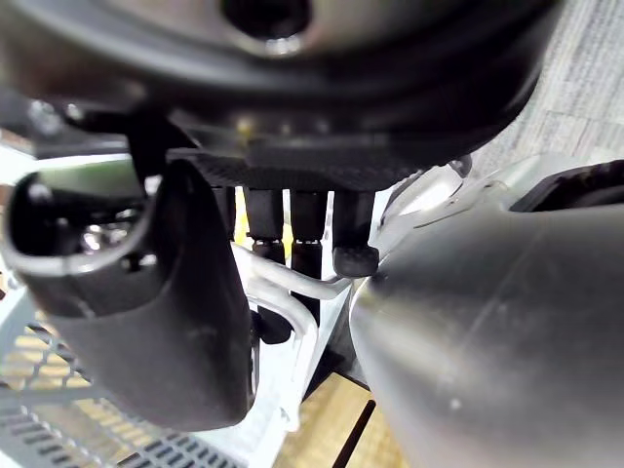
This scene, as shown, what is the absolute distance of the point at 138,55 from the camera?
0.119 ft

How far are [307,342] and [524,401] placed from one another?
7.0 centimetres

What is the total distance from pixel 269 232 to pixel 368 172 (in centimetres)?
8.4

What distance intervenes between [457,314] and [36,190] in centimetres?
9.4

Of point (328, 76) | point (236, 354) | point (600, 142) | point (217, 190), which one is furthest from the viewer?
point (600, 142)

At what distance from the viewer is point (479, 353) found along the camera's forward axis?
0.069 m

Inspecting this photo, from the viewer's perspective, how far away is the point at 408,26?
38 mm

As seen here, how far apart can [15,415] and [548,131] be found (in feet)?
2.907

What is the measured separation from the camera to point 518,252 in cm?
8.9

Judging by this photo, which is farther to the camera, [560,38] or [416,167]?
[560,38]

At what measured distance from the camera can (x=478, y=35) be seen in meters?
0.040

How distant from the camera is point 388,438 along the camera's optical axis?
0.435 meters

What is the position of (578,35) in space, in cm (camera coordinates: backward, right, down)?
(-52.7, 48.0, -37.1)

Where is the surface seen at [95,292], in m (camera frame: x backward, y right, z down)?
(-0.041, -0.031, 0.008)

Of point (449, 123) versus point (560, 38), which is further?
point (560, 38)

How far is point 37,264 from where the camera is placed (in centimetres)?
4.0

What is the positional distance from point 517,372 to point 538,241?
45 mm

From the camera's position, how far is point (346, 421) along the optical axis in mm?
444

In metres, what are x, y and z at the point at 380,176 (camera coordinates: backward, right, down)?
(-0.072, 0.015, -0.015)

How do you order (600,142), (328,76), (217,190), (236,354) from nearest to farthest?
(328,76) < (236,354) < (217,190) < (600,142)

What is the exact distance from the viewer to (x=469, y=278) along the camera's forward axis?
0.091 metres
